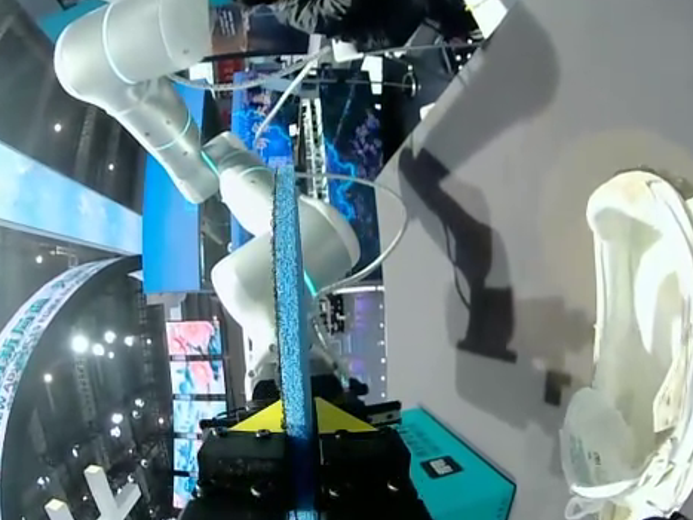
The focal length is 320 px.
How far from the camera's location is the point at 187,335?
5936 mm

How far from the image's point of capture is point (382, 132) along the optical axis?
258.4 centimetres

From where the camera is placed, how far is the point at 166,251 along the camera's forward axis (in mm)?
2039

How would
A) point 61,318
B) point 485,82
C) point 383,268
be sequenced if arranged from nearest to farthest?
point 485,82 → point 383,268 → point 61,318

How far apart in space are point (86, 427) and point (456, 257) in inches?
238.01

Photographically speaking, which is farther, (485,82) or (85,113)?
(85,113)

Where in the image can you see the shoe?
(647, 332)

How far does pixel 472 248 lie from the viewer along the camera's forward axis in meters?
0.462

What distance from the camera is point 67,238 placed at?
342.8 centimetres

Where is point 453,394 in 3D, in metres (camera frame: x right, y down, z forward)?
(0.198, 0.237, 0.509)

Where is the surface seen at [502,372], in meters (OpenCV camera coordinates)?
(0.221, 0.150, 0.380)

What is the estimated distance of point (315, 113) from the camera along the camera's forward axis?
2484mm

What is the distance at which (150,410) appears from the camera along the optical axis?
538.4cm

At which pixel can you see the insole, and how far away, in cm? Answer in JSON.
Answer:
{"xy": [288, 303], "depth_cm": 8.8}

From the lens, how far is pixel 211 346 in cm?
599.9

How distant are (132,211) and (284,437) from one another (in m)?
6.569

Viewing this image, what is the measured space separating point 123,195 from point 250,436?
6906 mm

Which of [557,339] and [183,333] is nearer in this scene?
[557,339]

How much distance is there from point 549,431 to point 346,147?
8.077 ft
